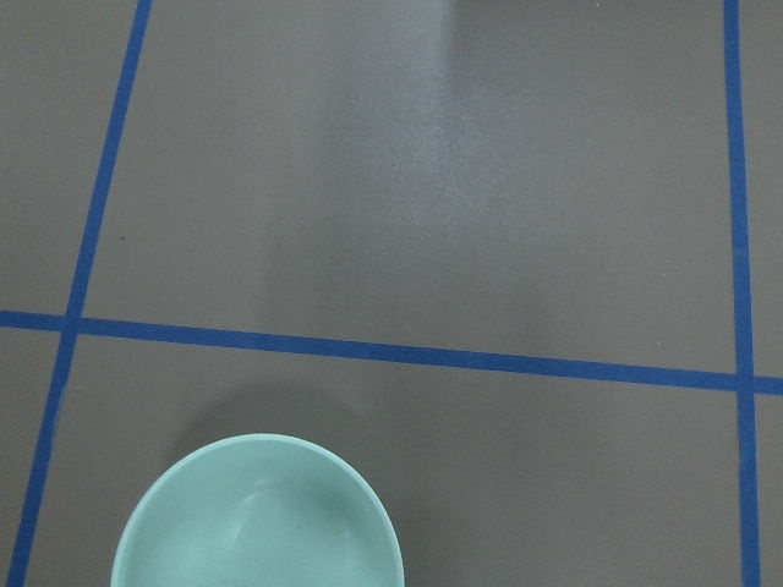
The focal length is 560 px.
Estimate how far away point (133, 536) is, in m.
0.265
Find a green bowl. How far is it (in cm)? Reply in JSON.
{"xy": [257, 510], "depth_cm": 31.2}
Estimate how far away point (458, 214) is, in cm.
35.2
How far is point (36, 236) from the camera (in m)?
0.354
